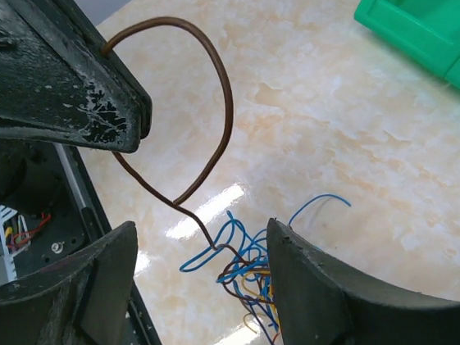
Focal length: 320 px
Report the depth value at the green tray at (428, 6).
358 millimeters.
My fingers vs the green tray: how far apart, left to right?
250 millimeters right.
